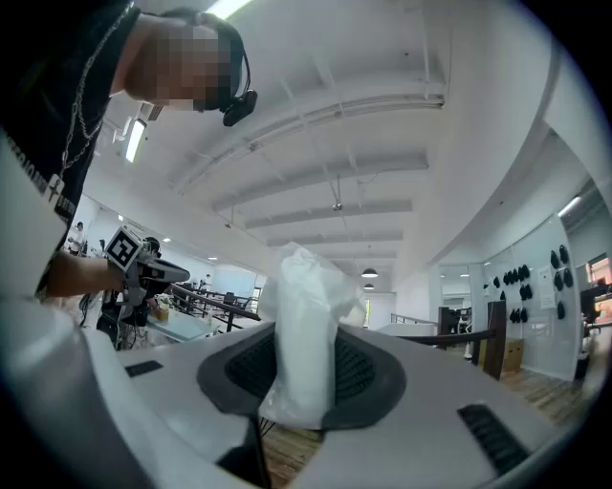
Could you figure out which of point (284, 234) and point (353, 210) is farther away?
Point (284, 234) lies farther out.
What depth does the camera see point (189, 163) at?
7.6 feet, roughly.
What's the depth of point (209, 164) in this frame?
The camera is 7.3 feet from point (209, 164).
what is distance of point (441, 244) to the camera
Around 5.9 feet.
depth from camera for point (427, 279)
About 9.2 feet.
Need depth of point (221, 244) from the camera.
15.9 feet from the camera.
